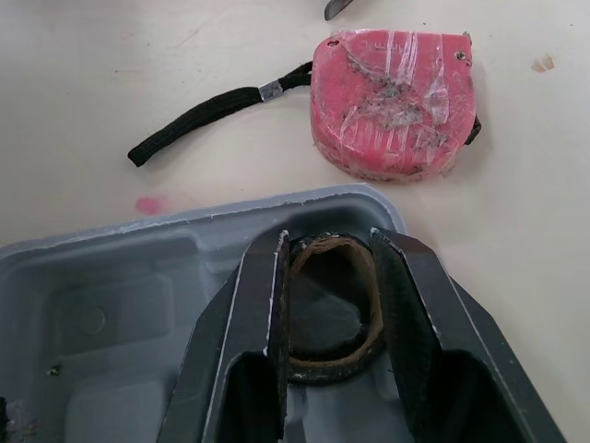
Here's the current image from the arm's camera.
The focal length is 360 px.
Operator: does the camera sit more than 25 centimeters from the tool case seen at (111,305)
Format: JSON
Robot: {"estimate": false}
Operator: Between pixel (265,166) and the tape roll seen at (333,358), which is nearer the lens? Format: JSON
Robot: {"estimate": "tape roll seen at (333,358)"}
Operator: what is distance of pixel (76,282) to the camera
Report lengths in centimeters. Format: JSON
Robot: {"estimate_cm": 10.5}
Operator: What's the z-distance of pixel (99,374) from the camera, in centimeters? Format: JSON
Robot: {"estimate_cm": 9.6}
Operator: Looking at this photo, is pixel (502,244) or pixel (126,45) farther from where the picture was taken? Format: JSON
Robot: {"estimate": "pixel (126,45)"}
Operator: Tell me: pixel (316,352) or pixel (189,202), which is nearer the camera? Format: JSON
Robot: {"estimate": "pixel (316,352)"}
